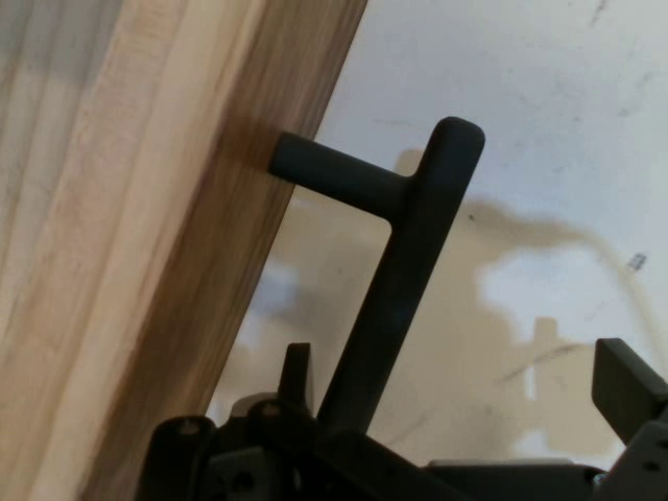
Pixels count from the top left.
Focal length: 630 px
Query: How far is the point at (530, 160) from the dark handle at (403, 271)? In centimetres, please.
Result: approximately 10.3 cm
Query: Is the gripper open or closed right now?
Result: The gripper is open.
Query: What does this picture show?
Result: It shows a close view of a black bar handle on a wooden piece, with a dark gripper near it.
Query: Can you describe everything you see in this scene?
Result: A black bar handle is attached to the side of a piece of light brown wood. Beside and behind it is a pale, scuffed surface with shadows falling across it. Dark gripper parts reach in along the bottom and right edges of the photo.
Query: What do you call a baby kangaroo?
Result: A joey
